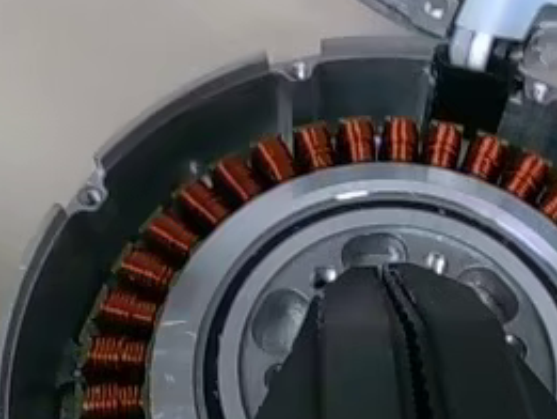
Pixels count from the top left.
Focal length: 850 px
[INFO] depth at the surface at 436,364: 71 millimeters.
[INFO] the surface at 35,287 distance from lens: 100 millimeters.
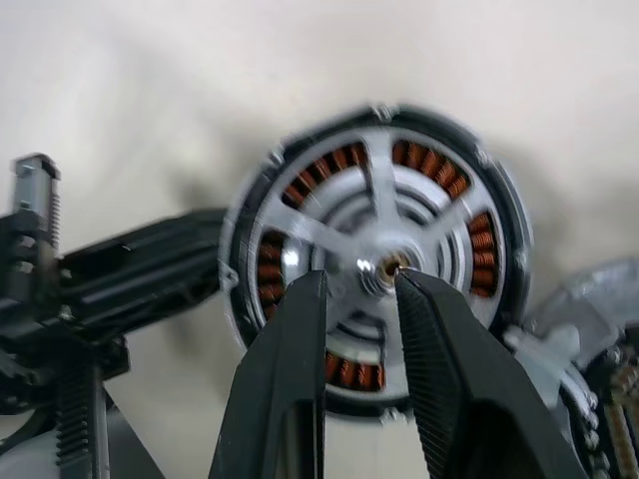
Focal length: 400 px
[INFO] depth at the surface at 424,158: 118 millimeters.
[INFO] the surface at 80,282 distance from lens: 119 millimeters.
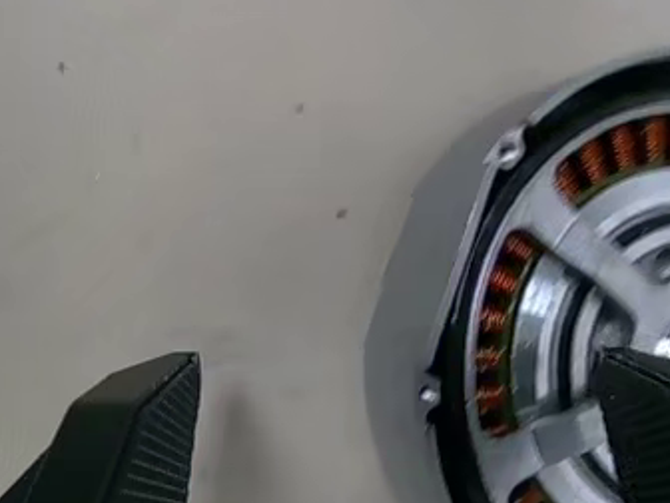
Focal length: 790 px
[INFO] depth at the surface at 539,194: 118 millimeters.
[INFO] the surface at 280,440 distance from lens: 123 millimeters.
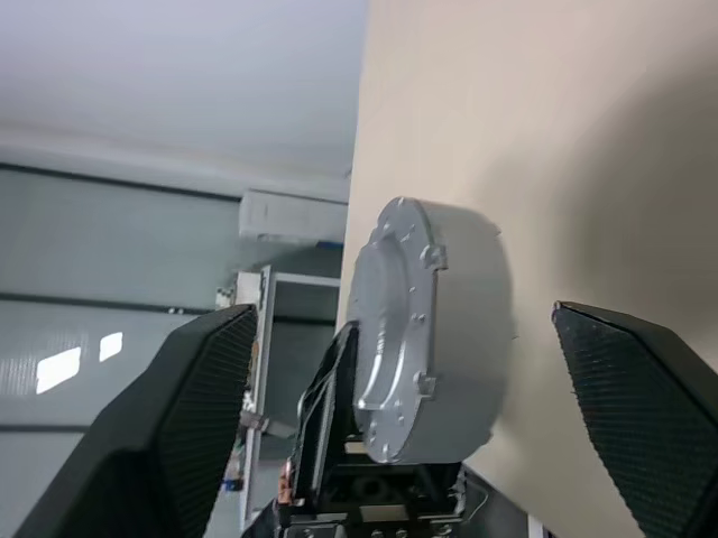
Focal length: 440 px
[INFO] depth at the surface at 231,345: 84 millimeters.
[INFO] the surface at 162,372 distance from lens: 66 millimeters.
